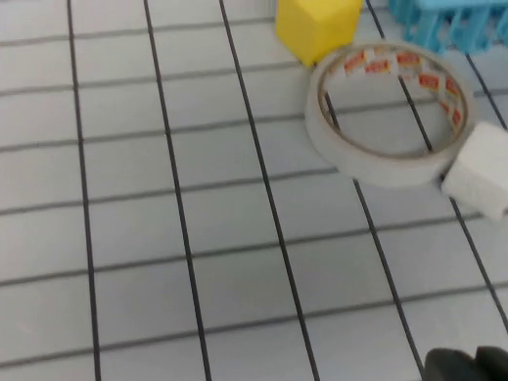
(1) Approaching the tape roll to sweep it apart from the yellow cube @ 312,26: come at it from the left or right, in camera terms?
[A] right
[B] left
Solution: [B] left
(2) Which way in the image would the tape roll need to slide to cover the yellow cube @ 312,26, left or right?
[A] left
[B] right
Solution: [A] left
